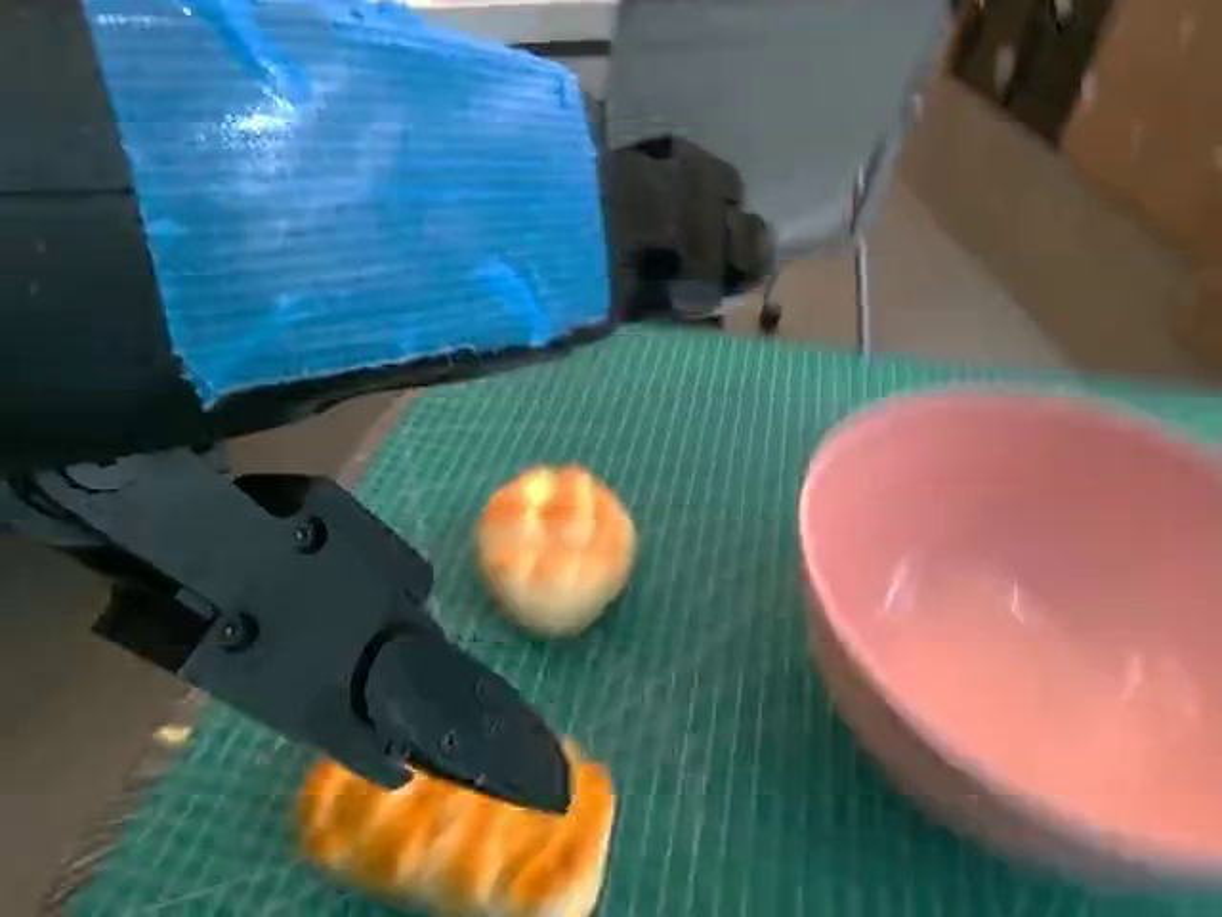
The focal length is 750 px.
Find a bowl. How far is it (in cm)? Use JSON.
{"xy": [1012, 612], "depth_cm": 33.6}
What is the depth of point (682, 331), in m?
0.525
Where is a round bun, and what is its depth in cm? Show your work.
Location: (554, 549)
Endpoints: (498, 608), (606, 486)
Apparent span = √((606 − 498)² + (608 − 486)²) = 163 px
True span ≈ 7.6 cm
Depth = focal length × true span ÷ apparent span = 750 × 7.6 ÷ 163 = 35.0 cm
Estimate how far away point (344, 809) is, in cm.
24.5
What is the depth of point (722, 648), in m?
0.340
